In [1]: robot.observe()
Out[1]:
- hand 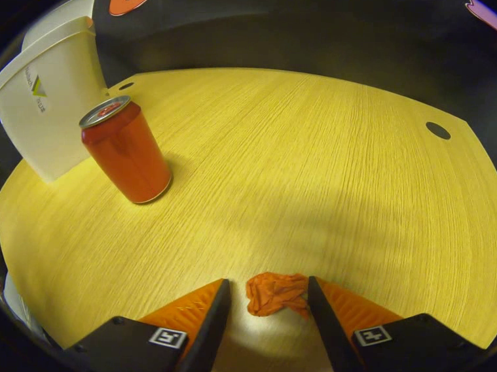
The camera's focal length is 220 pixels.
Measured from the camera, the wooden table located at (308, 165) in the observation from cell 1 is 215 mm away.
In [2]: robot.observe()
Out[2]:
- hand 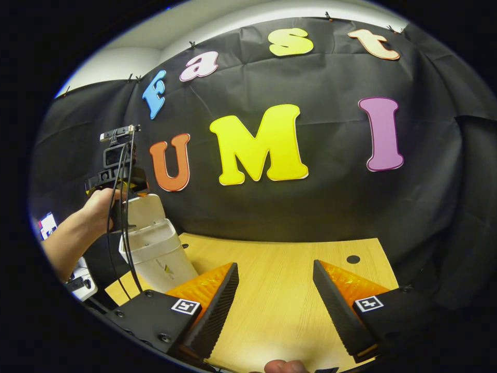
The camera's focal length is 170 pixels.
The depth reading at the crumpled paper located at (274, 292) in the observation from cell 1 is 127 mm.
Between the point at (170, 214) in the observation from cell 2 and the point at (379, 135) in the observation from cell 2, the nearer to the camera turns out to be the point at (379, 135) in the observation from cell 2.
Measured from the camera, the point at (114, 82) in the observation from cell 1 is 569 mm away.
